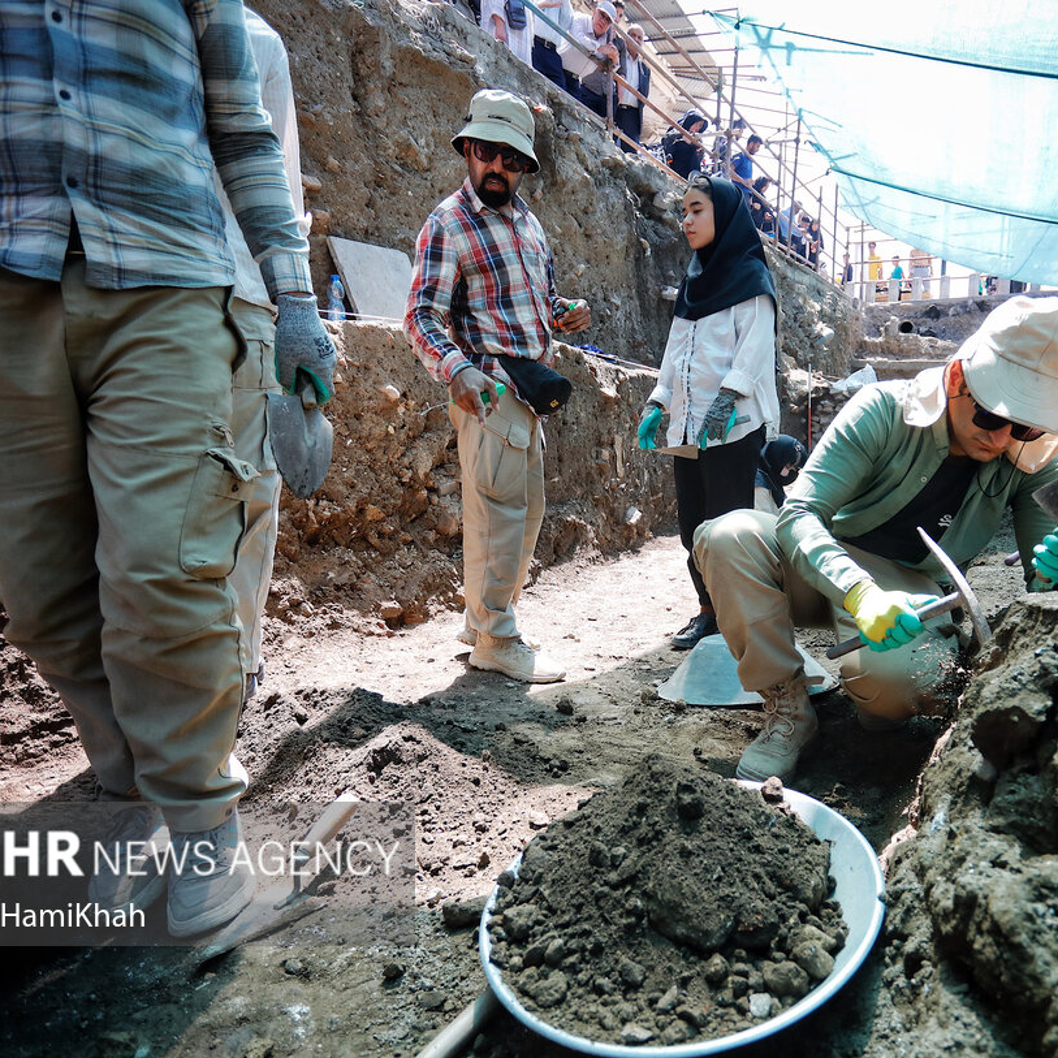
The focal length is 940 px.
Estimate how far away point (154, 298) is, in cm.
141.2
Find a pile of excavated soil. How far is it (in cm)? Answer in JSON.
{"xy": [669, 912], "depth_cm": 129.5}
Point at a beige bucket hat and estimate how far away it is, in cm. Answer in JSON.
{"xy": [1015, 374], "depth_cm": 176.3}
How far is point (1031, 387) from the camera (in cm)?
176.3
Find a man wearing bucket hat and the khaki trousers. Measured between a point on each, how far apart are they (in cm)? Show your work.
Man wearing bucket hat: pixel (470, 354), depth: about 246.4 cm
Khaki trousers: pixel (109, 509), depth: about 137.1 cm
Difference across the image: about 55.2 cm
Depth difference = 246.4 - 137.1 = 109.3 cm
Total distance = sqrt(difference across the image^2 + depth difference^2) = sqrt(55.2^2 + 109.3^2) = 122.4 cm
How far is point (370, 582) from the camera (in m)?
2.944
